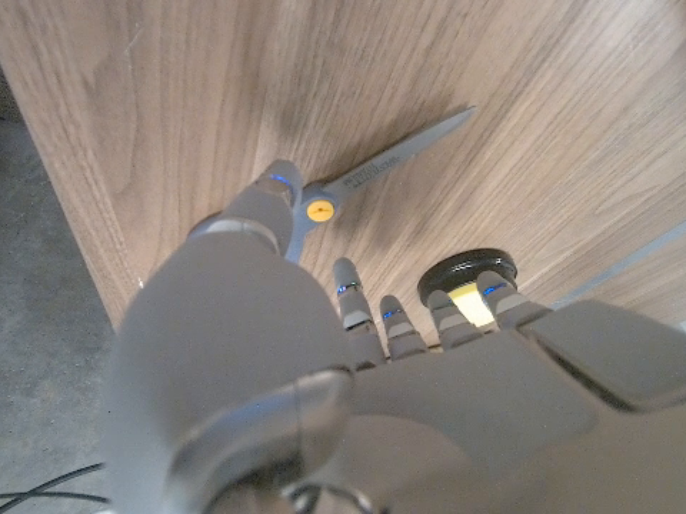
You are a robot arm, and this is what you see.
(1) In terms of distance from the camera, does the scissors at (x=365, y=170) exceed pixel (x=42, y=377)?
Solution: No.
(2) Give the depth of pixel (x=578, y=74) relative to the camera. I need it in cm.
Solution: 16.9
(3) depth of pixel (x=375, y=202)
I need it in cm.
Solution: 21.7
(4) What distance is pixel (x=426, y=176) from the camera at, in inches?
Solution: 8.1
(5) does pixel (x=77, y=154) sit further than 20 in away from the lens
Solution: No.
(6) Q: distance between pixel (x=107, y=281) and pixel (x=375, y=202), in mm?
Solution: 221
